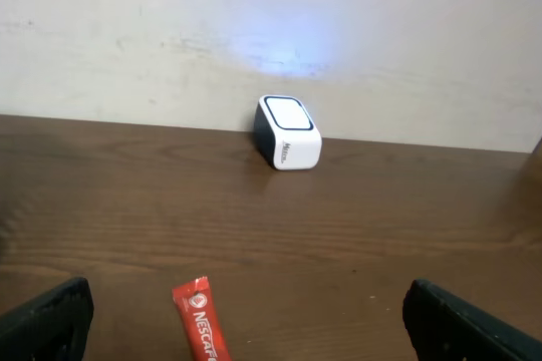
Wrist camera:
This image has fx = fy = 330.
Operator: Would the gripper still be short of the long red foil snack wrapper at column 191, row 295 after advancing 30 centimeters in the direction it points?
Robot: No.
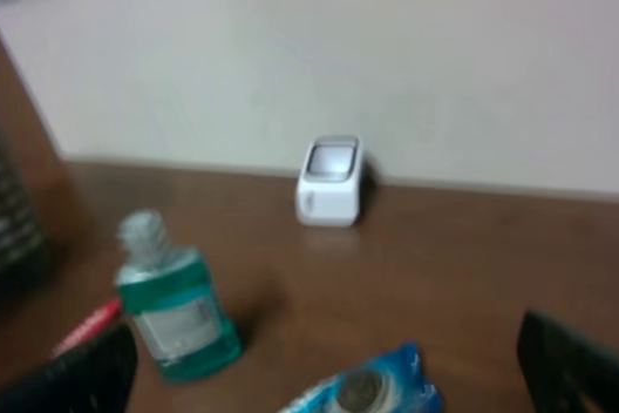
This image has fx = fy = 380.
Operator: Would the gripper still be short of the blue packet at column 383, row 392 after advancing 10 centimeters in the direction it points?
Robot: Yes.
